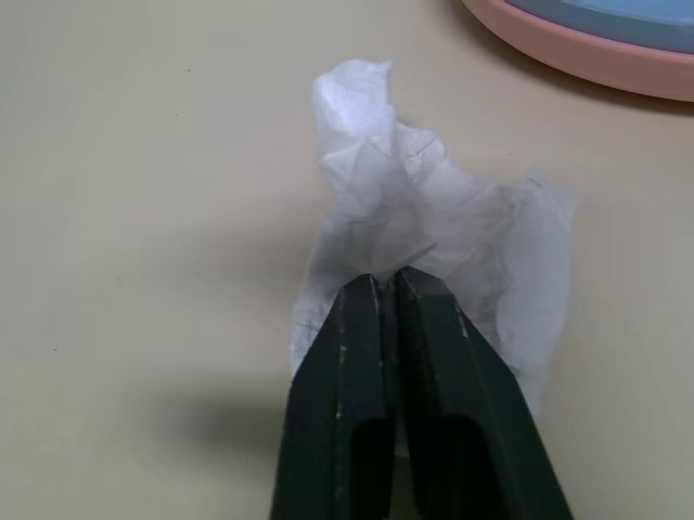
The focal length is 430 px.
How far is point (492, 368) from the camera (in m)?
0.063
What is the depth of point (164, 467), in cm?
9.4
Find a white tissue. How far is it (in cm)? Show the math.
Pixel: (408, 208)
Edge pixels: (322, 227), (569, 249)
Size in pixels = √((569 - 322)² + (249 - 227)²) = 248 px
True size ≈ 5.5 cm
Depth = focal length × true size / size in pixels = 430 × 5.5 / 248 = 9.5 cm
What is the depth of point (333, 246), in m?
0.100
